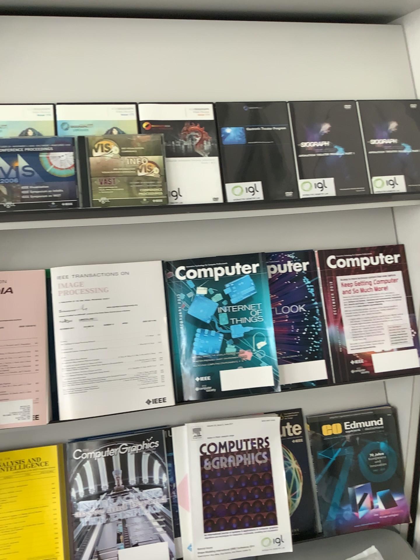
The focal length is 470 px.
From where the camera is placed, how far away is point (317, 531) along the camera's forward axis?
1050 mm

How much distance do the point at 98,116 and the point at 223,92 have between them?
0.23 metres

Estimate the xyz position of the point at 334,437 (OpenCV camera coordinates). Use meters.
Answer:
(0.29, 0.37, 1.06)

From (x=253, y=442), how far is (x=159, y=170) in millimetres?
619

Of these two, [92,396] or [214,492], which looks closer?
[92,396]

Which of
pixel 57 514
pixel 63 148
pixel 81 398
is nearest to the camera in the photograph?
pixel 63 148

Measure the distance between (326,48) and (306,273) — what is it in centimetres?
45

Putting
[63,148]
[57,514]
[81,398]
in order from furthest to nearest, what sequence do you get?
[57,514], [81,398], [63,148]

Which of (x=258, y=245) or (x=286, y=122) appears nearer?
(x=286, y=122)

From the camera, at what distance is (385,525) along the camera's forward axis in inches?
42.8

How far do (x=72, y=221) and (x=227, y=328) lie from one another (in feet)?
1.15

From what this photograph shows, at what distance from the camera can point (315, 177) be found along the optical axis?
0.85m

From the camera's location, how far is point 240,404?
3.44 feet

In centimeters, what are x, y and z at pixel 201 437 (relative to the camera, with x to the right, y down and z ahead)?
(-2, 35, 100)

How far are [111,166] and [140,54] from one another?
231 mm

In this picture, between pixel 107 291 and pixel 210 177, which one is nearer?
pixel 210 177

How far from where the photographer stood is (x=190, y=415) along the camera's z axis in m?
1.01

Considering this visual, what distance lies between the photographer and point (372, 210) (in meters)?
1.02

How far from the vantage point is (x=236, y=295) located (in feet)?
3.02

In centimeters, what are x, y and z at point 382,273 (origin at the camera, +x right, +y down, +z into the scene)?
(37, 0, 100)

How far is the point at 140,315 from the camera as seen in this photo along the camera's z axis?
2.90ft

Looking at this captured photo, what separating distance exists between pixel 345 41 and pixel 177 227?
0.50 meters

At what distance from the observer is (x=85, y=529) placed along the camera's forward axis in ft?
3.10
